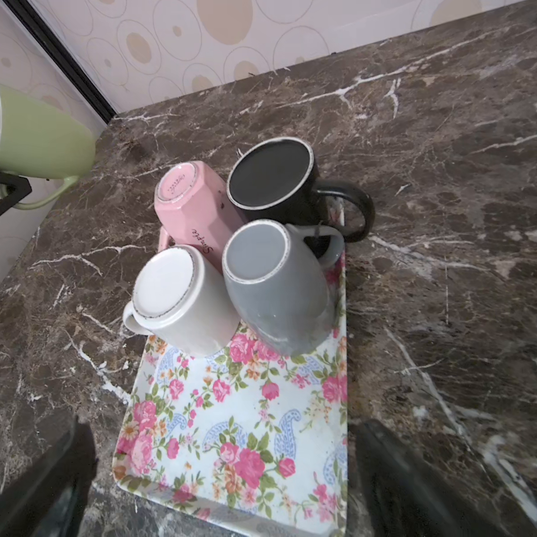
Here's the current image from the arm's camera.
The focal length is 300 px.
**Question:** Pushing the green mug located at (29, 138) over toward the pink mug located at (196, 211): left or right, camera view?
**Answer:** right

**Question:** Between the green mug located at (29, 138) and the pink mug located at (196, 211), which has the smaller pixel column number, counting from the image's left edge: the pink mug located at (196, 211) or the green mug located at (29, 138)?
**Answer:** the green mug

